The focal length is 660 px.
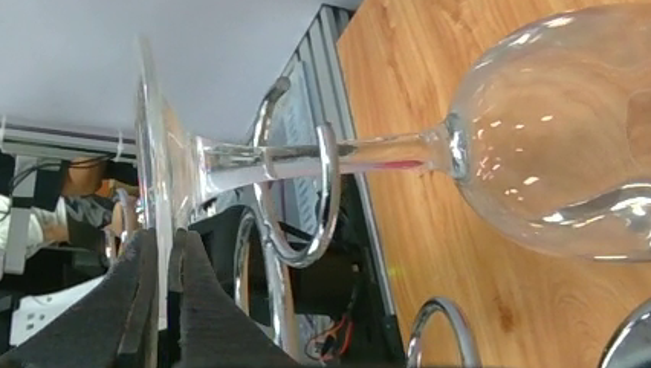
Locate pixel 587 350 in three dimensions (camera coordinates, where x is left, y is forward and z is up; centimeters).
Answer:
(-13.6, 38.9, -8.8)

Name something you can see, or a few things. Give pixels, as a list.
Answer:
- clear wine glass (624, 133)
- hooks (330, 179)

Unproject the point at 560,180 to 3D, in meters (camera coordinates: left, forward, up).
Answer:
(-0.054, 0.171, 0.001)

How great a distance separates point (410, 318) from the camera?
53.6 centimetres

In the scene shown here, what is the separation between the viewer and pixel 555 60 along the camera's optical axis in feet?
0.57

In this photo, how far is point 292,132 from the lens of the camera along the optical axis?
768 millimetres

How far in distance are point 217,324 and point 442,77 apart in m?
0.46

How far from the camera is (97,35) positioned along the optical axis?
2.340 feet

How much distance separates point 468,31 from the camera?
1.659 feet

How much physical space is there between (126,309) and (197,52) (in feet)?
2.33

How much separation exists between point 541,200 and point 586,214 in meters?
0.01

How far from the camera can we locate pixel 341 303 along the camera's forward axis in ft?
1.90

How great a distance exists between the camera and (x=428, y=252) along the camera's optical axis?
522mm

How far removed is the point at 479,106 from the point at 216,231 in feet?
1.28

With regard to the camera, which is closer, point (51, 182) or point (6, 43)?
point (6, 43)

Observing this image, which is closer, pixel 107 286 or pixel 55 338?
pixel 55 338

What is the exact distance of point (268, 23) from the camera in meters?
0.75

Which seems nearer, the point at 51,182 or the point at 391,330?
the point at 391,330
